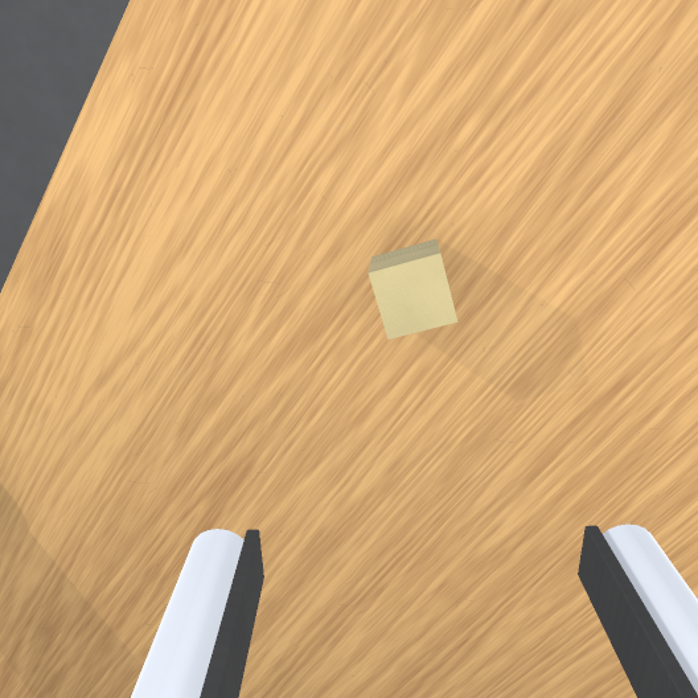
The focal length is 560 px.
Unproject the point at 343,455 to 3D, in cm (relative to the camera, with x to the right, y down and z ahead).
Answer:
(-0.4, 6.5, 34.3)

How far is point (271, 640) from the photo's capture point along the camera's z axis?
0.41 meters

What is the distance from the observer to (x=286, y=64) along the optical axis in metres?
0.27

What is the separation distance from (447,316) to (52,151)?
39.41 inches

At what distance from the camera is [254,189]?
28.8 centimetres

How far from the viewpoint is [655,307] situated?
0.959ft

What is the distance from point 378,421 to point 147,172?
0.19 metres

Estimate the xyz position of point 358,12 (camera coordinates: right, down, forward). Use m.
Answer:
(0.005, -0.154, 0.254)

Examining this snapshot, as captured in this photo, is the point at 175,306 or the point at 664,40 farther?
the point at 175,306

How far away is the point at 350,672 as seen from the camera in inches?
16.24

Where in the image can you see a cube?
[411,290]

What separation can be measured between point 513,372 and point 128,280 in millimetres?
222

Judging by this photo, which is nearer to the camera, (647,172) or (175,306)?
(647,172)

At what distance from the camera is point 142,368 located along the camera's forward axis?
333 millimetres

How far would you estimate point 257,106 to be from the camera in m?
0.27

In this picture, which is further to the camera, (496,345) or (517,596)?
(517,596)

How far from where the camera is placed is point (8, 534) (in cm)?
39.2

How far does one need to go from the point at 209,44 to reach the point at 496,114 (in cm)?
14.1
